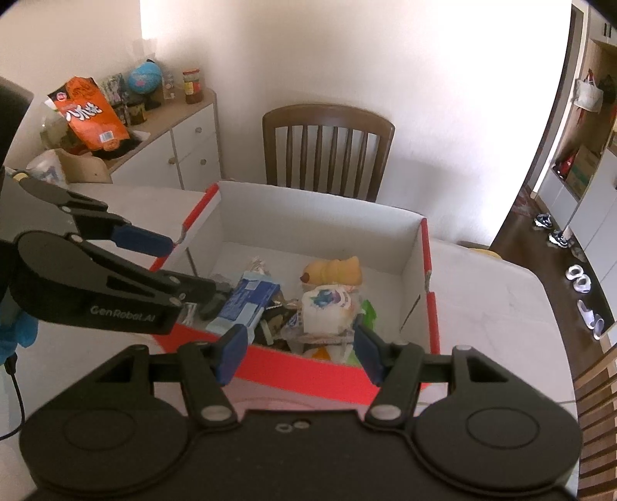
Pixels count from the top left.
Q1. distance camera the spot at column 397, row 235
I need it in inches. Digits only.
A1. 14.1

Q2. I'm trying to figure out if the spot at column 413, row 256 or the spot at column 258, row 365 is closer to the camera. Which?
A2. spot at column 258, row 365

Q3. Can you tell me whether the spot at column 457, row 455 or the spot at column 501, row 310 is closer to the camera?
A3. spot at column 457, row 455

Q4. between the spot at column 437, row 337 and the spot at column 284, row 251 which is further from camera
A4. spot at column 284, row 251

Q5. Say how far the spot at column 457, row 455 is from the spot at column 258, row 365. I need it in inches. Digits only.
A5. 8.6

